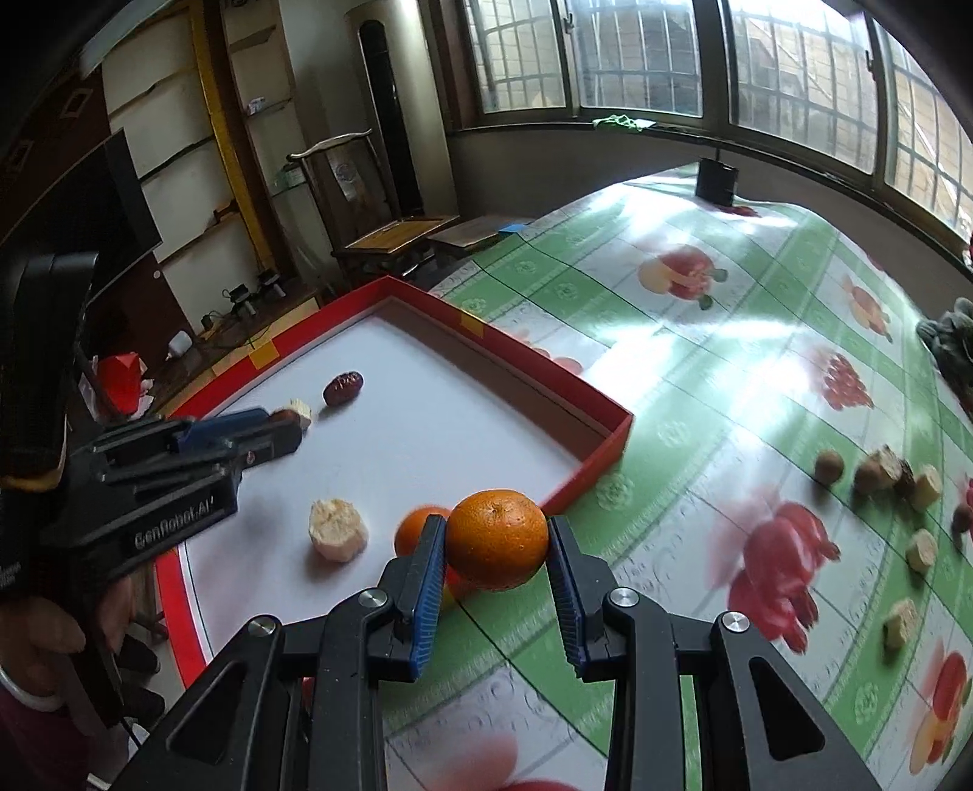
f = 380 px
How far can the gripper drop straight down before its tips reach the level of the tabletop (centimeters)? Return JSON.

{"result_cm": 5.1}

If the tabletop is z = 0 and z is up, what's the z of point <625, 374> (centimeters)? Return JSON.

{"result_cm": 0.0}

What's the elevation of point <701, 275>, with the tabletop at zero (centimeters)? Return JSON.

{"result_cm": 2.0}

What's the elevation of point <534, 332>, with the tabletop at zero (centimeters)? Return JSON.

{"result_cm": 0.0}

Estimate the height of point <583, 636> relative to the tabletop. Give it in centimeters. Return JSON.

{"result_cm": 8.8}

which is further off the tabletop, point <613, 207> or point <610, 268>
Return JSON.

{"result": "point <613, 207>"}

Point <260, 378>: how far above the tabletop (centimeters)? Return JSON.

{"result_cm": 1.9}

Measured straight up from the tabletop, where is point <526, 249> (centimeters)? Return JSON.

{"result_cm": 2.8}

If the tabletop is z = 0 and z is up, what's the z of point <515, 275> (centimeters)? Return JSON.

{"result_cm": 1.6}

